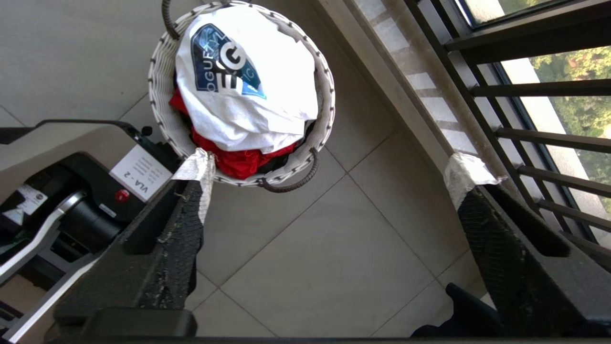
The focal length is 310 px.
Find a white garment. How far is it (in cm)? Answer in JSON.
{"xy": [245, 67], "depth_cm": 60.3}
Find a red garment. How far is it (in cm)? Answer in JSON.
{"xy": [240, 163], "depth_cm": 70.3}
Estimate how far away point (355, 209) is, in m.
1.256
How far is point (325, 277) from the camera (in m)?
1.307
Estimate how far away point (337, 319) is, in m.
1.357
